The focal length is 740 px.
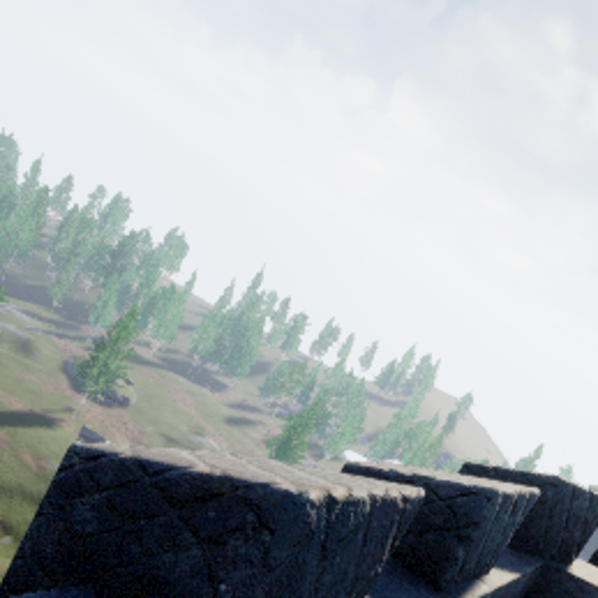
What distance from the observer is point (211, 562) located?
296 centimetres

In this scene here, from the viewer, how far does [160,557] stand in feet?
10.1

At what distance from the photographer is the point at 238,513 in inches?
116

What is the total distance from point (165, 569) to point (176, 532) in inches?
6.8

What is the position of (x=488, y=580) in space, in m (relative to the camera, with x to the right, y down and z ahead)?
(1.70, 2.54, 6.13)

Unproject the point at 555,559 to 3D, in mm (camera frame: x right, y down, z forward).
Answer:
(3079, 3144, 8168)

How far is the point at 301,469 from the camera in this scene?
12.9ft

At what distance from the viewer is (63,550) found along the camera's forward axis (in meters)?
3.38

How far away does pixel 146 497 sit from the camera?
3203 mm

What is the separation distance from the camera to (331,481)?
3.44m

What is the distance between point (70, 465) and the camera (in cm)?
347

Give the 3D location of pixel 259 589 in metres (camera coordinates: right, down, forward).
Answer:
(-0.16, 1.21, 2.87)

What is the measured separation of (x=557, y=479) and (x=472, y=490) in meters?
2.87

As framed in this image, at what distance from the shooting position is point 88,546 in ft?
10.9
